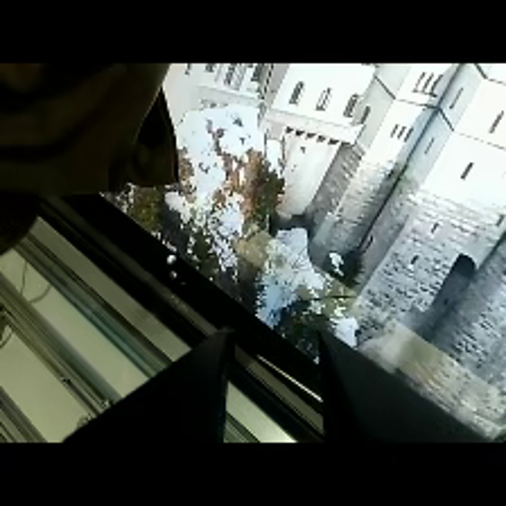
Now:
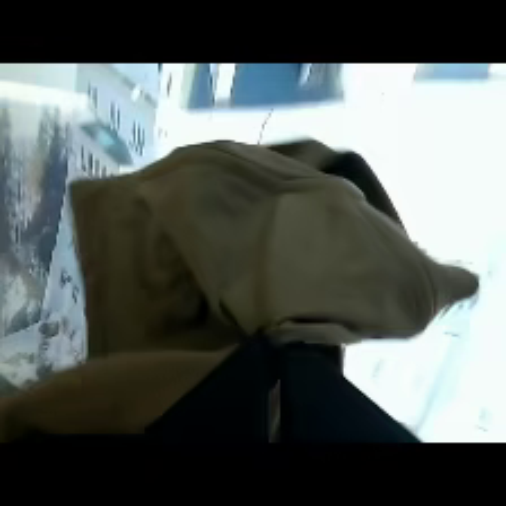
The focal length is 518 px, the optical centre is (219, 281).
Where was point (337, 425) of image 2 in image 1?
on the gripper
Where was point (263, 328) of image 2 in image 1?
moved
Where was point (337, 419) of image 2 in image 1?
on the gripper
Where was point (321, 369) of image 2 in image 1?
on the gripper
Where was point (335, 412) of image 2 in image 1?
on the gripper
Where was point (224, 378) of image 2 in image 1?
on the gripper
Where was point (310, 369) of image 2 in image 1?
on the gripper
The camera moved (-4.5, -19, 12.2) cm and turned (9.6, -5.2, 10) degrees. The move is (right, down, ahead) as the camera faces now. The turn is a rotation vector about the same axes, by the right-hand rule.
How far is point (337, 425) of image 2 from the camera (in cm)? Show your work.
Match in image 1: it moves with the camera, so can't triangulate
Estimated depth ~ 10.2 cm
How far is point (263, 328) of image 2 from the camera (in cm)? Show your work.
Match in image 1: it moved, so can't triangulate
Estimated depth ~ 14.9 cm
